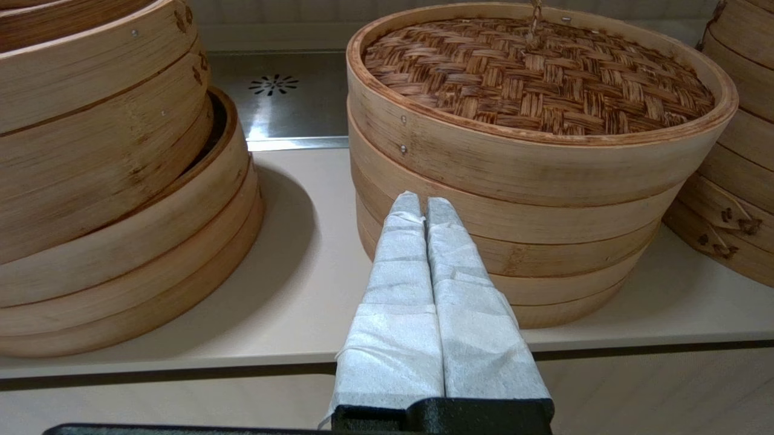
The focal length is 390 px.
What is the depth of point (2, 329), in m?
0.266
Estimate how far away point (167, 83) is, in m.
0.255
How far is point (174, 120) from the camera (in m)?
0.270
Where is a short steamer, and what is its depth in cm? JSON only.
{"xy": [520, 241], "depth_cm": 25.8}
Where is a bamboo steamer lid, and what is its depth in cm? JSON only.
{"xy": [535, 75], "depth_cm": 26.2}
